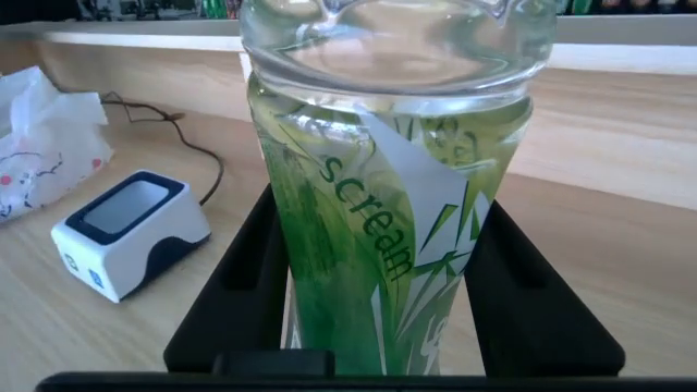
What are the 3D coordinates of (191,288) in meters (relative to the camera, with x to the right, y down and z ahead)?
(-0.135, 0.079, 0.310)

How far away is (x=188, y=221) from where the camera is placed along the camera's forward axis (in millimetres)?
344

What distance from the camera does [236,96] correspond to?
620 millimetres

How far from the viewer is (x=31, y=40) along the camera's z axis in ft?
2.693

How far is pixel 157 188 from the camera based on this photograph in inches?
13.22

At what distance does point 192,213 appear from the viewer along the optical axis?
13.63 inches

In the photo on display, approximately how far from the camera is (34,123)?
1.472 ft

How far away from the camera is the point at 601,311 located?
0.229m

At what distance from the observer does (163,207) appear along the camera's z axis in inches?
12.59

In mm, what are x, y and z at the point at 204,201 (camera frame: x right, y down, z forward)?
(-170, 4, 425)

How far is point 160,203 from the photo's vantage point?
1.059 ft
